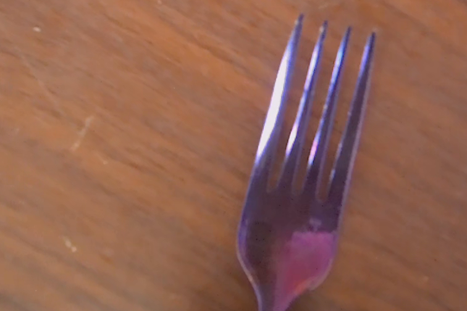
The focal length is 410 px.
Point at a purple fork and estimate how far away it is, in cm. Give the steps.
Location: (290, 223)
Opposite edges: (238, 243), (331, 262)
Size in pixels = sqrt((331 - 238)**2 + (262 - 243)**2) = 95 px
Real size ~ 2.2 cm
Depth = focal length * real size / size in pixels = 410 * 2.2 / 95 = 9.5 cm
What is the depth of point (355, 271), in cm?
9.7
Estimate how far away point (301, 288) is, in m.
0.096
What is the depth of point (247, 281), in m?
0.098
